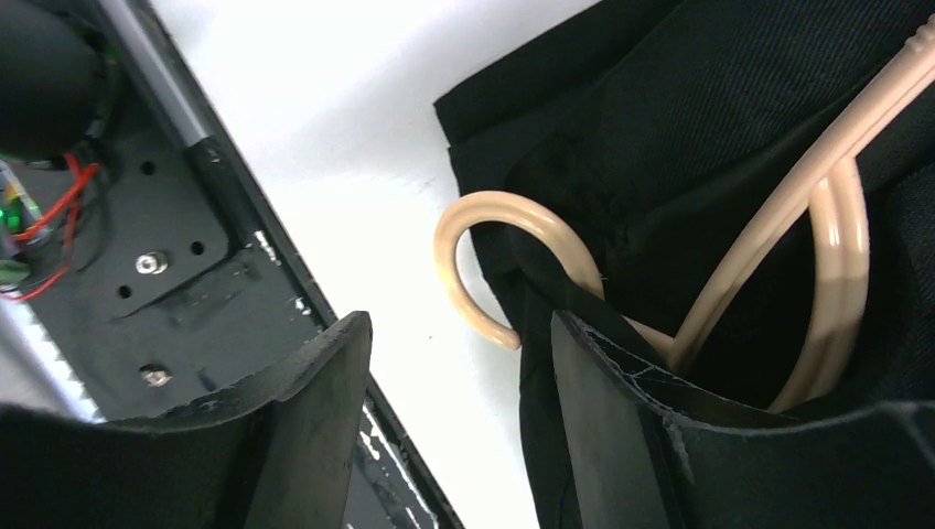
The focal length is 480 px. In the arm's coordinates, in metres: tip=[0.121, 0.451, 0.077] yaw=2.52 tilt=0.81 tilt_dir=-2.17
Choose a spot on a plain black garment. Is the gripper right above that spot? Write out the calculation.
Plain black garment: pixel (644, 120)
Going straight down, the gripper lands at: (464, 298)
Error right in the image ≈ 0.054 m
Error up in the image ≈ 0.060 m
Image right, in the arm's axes = (cos(yaw), sin(yaw)) = (cos(2.52), sin(2.52)) = (-0.813, 0.582)
Image up, in the arm's axes = (-sin(yaw), cos(yaw)) = (-0.582, -0.813)
Move = error right * image right + error up * image up = 0.054 * (-0.813, 0.582) + 0.060 * (-0.582, -0.813) = (-0.079, -0.017) m
New position = tip + move = (0.121, 0.451) + (-0.079, -0.017) = (0.042, 0.434) m
Distance to move = sqrt((-0.079)^2 + (-0.017)^2) = 0.081 m
Lined up (within 0.02 m)? 0.081 >= 0.02, so no
